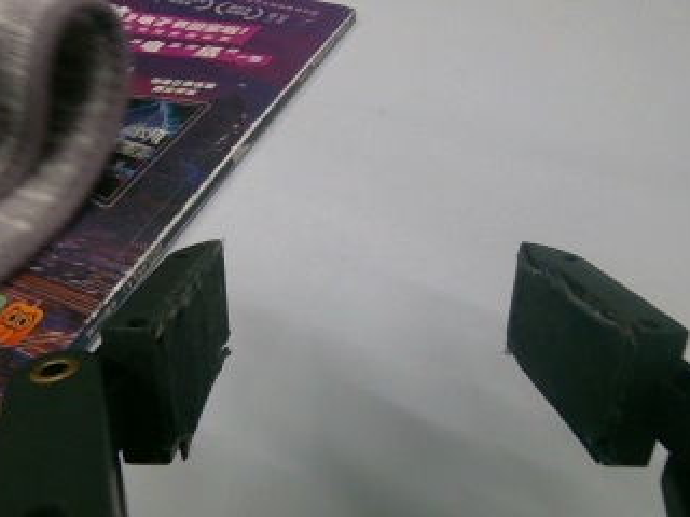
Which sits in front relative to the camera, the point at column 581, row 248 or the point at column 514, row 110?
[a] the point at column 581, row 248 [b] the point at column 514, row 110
a
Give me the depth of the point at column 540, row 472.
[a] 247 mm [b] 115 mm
b
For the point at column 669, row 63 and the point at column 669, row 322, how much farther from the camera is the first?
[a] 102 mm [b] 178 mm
b
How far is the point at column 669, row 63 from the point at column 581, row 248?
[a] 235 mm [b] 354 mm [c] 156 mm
c
